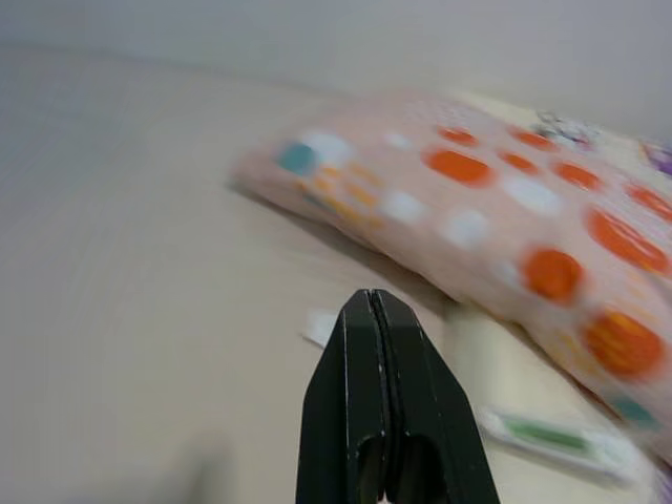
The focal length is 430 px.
Which of the point at (464, 76) and the point at (605, 357) is at the front, depth-wise? Tell me briefly.
Answer:
The point at (605, 357) is in front.
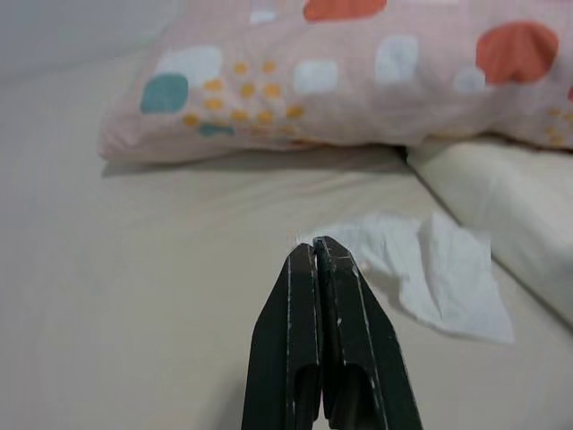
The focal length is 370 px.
Which of the point at (141, 98) and the point at (434, 239) is at the front, depth-wise? Tell me briefly.
Answer:
The point at (434, 239) is in front.
